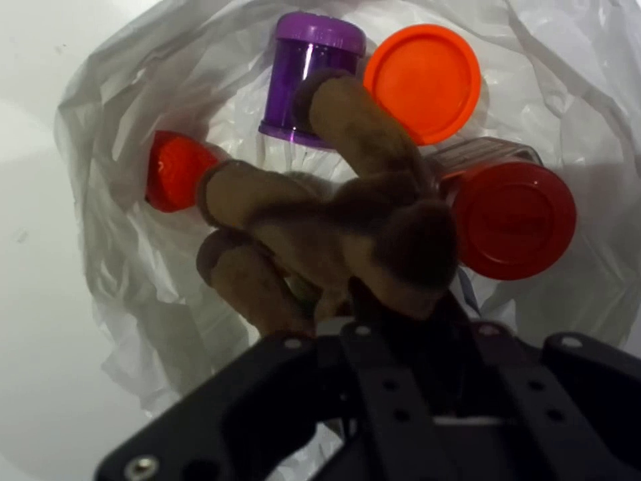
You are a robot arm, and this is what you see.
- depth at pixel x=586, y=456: 77 millimeters
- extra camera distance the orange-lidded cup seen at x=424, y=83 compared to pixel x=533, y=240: 50 millimeters
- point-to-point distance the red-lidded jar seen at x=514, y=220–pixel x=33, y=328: 326 millimeters
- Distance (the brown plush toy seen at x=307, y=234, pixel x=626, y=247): 159 millimeters
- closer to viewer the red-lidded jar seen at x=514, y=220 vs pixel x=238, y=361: pixel x=238, y=361
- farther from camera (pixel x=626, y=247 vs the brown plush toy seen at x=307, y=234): pixel x=626, y=247
